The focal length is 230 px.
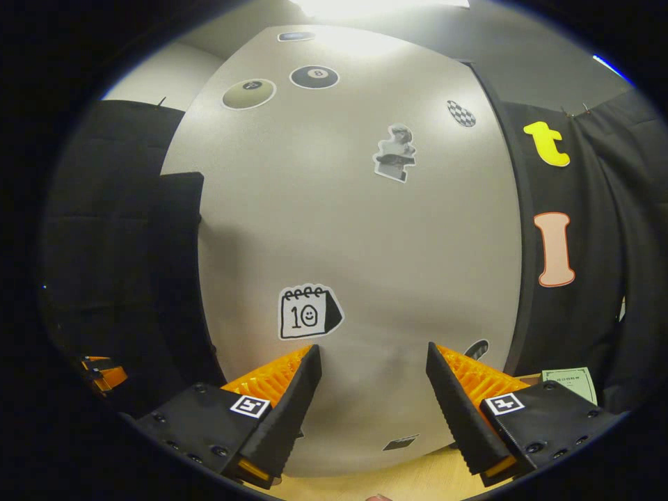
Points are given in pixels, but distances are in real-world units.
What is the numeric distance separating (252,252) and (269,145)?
89 mm

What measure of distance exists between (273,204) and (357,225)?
0.061m

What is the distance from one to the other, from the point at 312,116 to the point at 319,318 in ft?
0.584

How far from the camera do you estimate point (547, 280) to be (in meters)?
0.447

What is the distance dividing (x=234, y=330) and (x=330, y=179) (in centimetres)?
13.8

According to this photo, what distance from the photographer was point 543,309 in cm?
44.5

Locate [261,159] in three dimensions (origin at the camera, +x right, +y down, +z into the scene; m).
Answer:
(-0.055, -0.074, 0.144)

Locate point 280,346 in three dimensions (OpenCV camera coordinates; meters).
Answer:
(-0.040, 0.075, 0.139)

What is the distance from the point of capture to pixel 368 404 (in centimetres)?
14.7

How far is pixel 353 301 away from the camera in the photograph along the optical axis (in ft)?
0.497

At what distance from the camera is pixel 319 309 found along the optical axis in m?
0.146

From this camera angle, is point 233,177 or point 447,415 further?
point 233,177

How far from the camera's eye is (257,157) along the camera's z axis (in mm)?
143

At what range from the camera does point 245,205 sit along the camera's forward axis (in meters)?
0.140

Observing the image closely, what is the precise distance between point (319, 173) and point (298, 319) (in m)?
0.116

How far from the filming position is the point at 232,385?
8.4cm

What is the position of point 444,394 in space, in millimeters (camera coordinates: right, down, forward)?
(56, 89, 85)

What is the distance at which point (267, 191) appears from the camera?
0.144 metres

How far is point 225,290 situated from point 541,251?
794 mm

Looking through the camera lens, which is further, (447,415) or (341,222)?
(341,222)

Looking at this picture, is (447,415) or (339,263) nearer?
(447,415)
